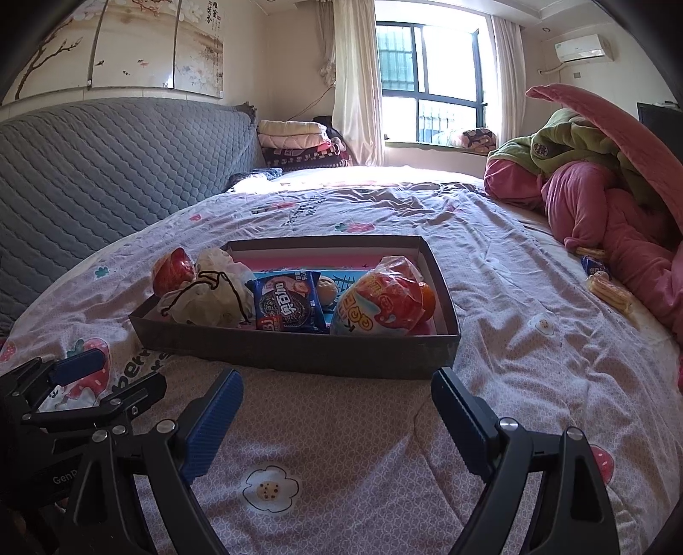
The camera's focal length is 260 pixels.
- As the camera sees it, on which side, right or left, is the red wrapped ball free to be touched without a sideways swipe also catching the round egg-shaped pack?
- left
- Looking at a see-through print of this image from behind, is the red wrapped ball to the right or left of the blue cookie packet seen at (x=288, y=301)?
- right
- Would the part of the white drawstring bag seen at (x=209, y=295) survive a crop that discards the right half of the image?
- yes
